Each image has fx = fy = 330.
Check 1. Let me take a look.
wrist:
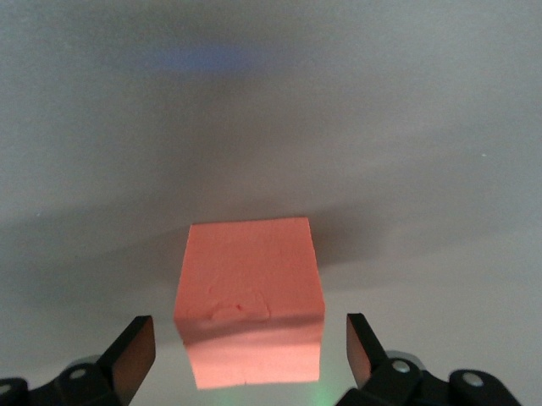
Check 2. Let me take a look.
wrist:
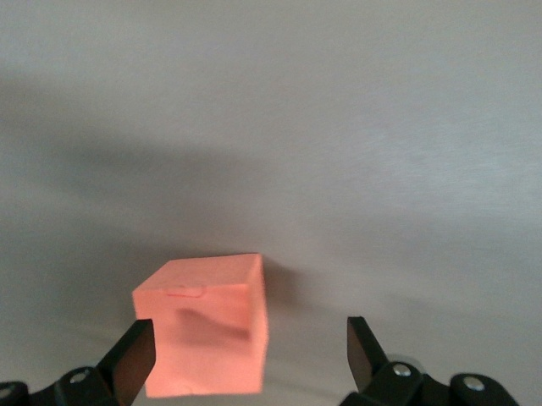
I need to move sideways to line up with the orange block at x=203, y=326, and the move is 0.9 in to the left.
